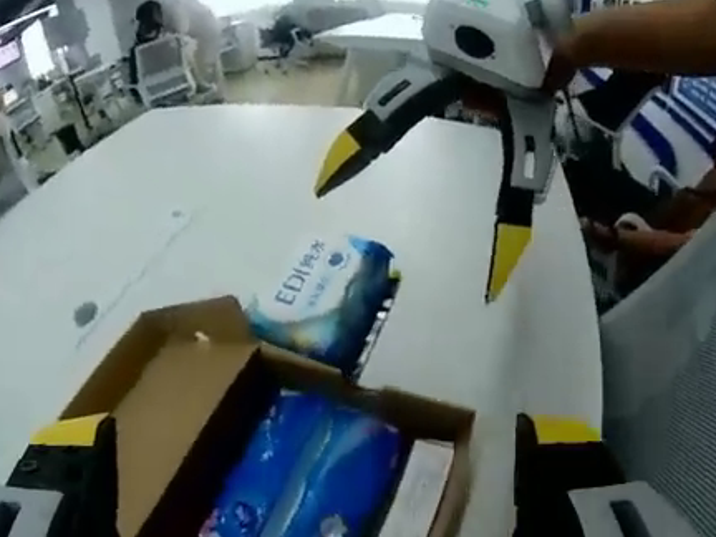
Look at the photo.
| pixel (501, 101) compared to pixel (503, 305), nearer | pixel (501, 101) |
| distance camera to pixel (226, 143) (cm) | 66.3 |
| closer: pixel (58, 55) or pixel (390, 237) | pixel (390, 237) |
| pixel (193, 269) distance to camera (cm) | 40.5 |
| pixel (484, 219) depth from viewpoint (cm) | 47.0 |
| estimated 3D distance, pixel (58, 55) to pixel (503, 305) (cm) | 397.2 |
| pixel (390, 237) to pixel (193, 269) straight line (cm) | 25.2 |
